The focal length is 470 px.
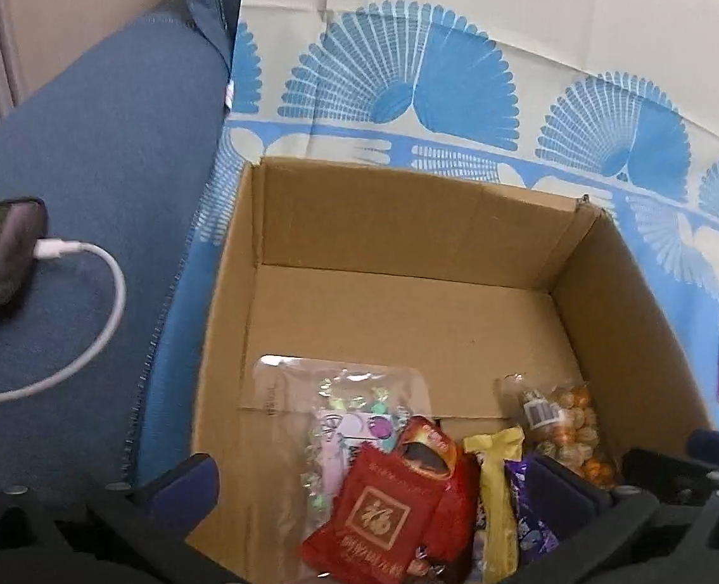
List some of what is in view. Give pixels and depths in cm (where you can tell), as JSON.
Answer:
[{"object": "open cardboard box", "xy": [401, 220], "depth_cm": 35.8}, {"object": "red packet", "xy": [379, 514], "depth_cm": 23.6}, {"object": "clear candy bag", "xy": [350, 416]}, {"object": "purple bar", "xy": [531, 524]}]

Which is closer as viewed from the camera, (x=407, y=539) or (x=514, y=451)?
(x=407, y=539)

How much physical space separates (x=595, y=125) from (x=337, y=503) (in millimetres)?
533

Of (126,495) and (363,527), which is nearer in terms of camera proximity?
(126,495)

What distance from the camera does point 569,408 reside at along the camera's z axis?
1.019ft

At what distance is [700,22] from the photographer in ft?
1.459

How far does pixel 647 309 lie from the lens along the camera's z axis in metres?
0.293

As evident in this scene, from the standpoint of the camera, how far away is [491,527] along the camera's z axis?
23.9 cm

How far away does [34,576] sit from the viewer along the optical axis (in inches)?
1.97

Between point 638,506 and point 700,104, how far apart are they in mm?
692

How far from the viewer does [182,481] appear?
0.108 metres

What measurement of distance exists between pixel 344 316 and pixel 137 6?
665 millimetres

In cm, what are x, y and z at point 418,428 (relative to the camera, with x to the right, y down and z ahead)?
(3.8, 8.9, 29.7)

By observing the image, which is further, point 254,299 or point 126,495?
point 254,299

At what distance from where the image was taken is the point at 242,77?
476mm

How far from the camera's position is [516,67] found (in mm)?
487

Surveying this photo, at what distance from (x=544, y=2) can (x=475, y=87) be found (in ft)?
0.483

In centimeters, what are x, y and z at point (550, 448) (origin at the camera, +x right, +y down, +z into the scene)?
(12.6, 10.1, 28.1)
